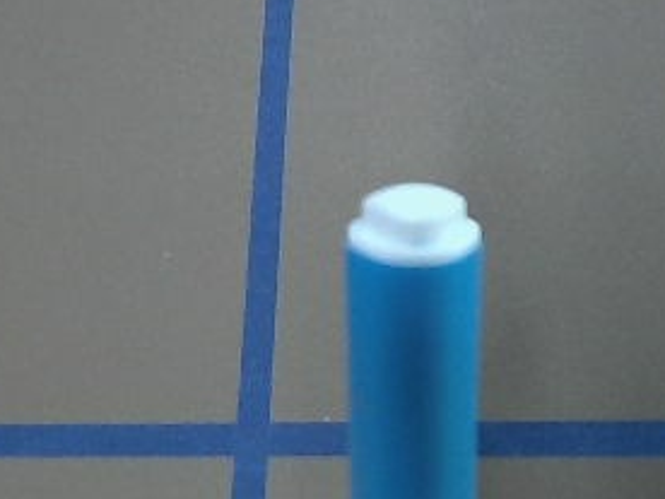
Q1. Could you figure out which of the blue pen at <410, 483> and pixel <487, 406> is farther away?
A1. pixel <487, 406>

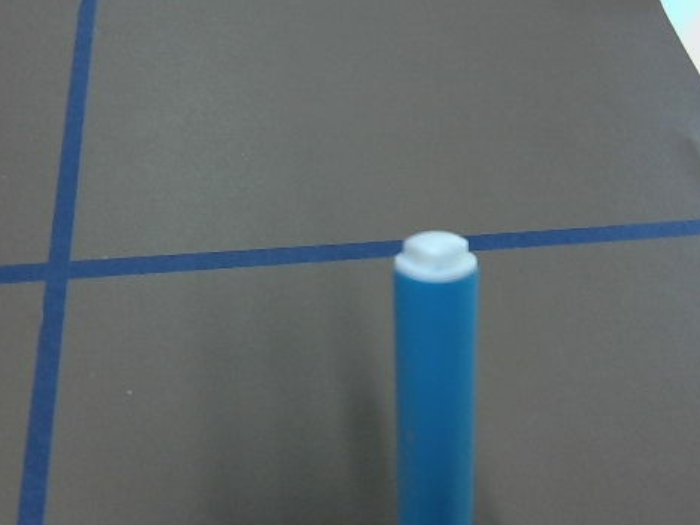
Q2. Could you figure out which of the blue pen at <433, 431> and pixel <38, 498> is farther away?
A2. pixel <38, 498>

